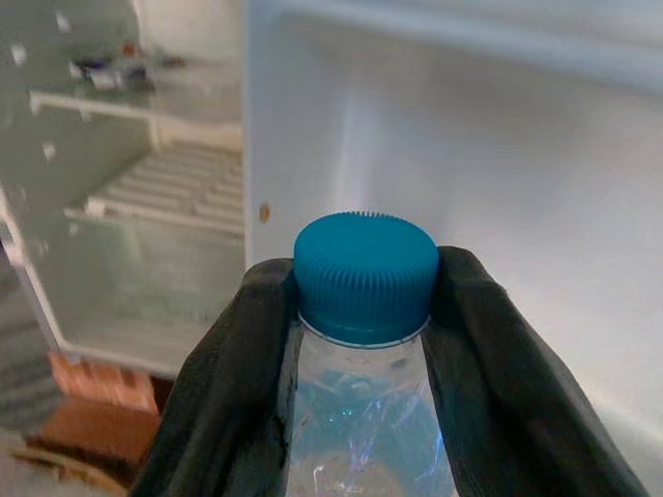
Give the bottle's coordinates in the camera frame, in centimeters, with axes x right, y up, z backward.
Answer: 0.8, -4.8, -10.3
